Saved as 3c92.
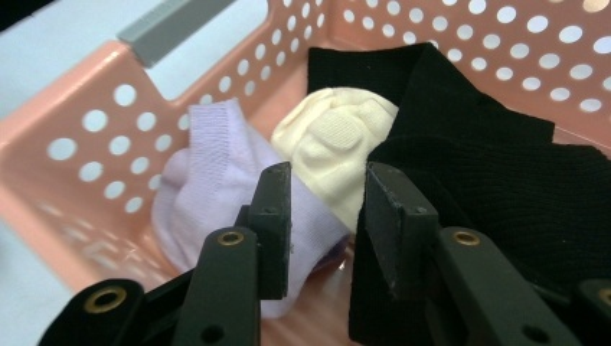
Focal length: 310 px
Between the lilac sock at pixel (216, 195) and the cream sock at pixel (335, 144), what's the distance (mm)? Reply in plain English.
The cream sock at pixel (335, 144) lies at a distance from the lilac sock at pixel (216, 195) of about 65mm.
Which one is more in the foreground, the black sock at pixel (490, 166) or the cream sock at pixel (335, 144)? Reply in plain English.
Of the two, the black sock at pixel (490, 166) and the cream sock at pixel (335, 144), the one nearest the camera is the black sock.
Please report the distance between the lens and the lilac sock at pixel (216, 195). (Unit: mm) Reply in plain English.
The z-distance from the camera to the lilac sock at pixel (216, 195) is 121mm.
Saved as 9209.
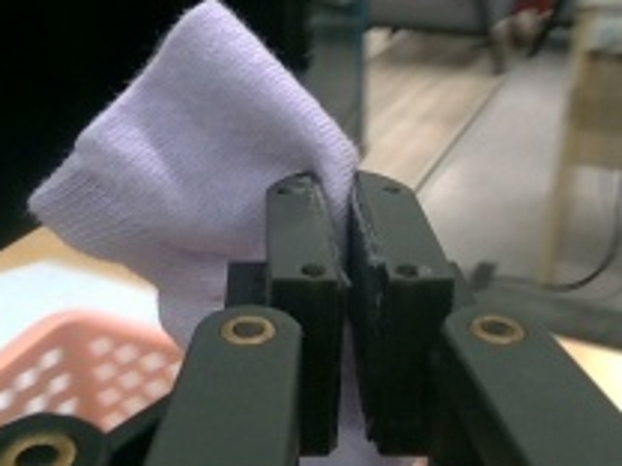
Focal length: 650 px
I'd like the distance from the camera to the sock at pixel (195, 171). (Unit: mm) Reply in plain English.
From where the picture was taken, the sock at pixel (195, 171) is about 117mm away.
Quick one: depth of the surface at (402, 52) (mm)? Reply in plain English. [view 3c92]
The camera is separated from the surface at (402, 52) by 194mm.
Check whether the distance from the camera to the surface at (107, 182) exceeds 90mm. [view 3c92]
yes
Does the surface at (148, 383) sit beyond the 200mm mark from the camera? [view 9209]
yes
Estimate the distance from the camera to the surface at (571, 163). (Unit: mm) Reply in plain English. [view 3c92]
As far as I can tell, the surface at (571, 163) is 137mm from the camera.
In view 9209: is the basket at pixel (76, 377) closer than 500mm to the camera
yes
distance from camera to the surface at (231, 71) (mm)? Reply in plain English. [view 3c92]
As far as I can tell, the surface at (231, 71) is 163mm from the camera.
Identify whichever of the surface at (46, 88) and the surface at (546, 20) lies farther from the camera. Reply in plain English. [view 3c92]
Measured from the camera, the farther of the surface at (46, 88) and the surface at (546, 20) is the surface at (546, 20).
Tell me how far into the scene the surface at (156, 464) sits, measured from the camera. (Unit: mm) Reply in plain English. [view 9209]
The camera sees the surface at (156, 464) at a depth of 53mm.
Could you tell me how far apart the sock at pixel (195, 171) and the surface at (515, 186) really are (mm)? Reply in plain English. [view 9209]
As the crow flies, the sock at pixel (195, 171) to the surface at (515, 186) is 2115mm.
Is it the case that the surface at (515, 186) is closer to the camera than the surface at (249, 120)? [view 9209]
no
